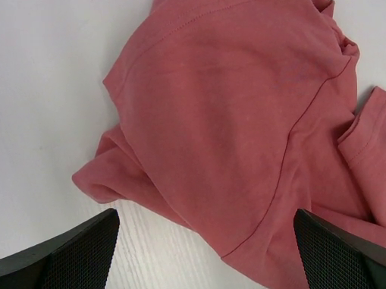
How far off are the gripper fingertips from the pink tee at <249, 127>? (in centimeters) The distance from the fingertips to the pink tee at <249, 127> is 11.1 cm.
